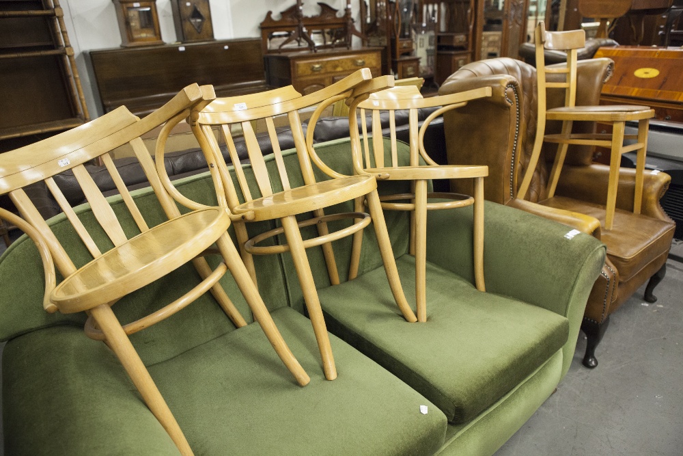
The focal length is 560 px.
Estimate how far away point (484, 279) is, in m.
1.727
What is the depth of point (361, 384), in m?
1.291
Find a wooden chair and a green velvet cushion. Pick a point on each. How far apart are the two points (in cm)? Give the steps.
Wooden chair: at (296, 194), depth: about 142.3 cm
Green velvet cushion: at (449, 337), depth: about 144.4 cm
Offset in the image plane: about 53.4 cm
Depth offset = 144.4 - 142.3 = 2.1 cm
Straight-line distance = sqrt(offset in the image plane^2 + depth offset^2) = sqrt(53.4^2 + 2.1^2) = 53.4 cm
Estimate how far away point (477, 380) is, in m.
1.308
